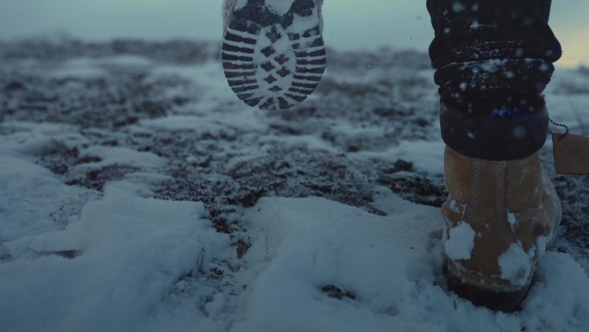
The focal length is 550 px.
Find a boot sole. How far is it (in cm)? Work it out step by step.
Location: (486, 294)
Edges: (447, 283), (523, 302)
Apparent size = √((523 − 447)² + (302 − 283)²) = 78 px
True size ≈ 7.9 cm
Depth = focal length × true size / apparent size = 550 × 7.9 / 78 = 55.7 cm
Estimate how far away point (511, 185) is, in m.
0.549
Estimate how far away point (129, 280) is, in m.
0.529
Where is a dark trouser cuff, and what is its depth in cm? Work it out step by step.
Location: (493, 134)
Edges: (442, 131), (545, 136)
Apparent size = √((545 − 442)² + (136 − 131)²) = 103 px
True size ≈ 10.2 cm
Depth = focal length × true size / apparent size = 550 × 10.2 / 103 = 54.5 cm
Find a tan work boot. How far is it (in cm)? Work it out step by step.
Location: (497, 227)
Edges: (492, 308), (500, 161)
Apparent size = √((500 − 492)² + (308 − 161)²) = 147 px
True size ≈ 14.8 cm
Depth = focal length × true size / apparent size = 550 × 14.8 / 147 = 55.4 cm
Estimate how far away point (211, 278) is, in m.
0.576
